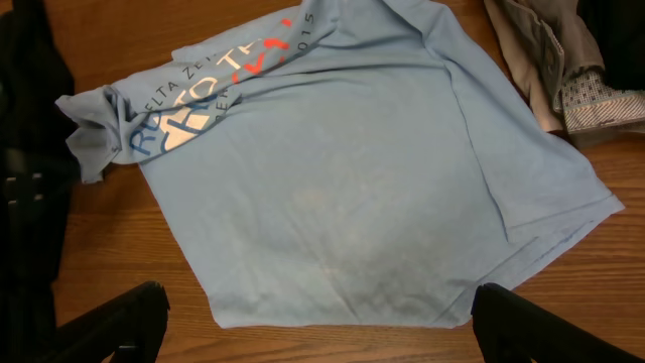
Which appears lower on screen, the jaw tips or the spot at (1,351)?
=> the spot at (1,351)
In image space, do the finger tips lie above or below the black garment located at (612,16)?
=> below
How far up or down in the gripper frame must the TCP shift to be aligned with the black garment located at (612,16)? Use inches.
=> up: 3.2 in
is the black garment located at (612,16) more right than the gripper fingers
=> yes
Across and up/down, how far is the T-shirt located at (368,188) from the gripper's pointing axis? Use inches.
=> right: 2.1 in, then down: 3.7 in
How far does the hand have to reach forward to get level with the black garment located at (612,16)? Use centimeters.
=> 20.0 cm
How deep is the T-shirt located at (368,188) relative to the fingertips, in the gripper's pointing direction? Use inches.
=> 10.5 in
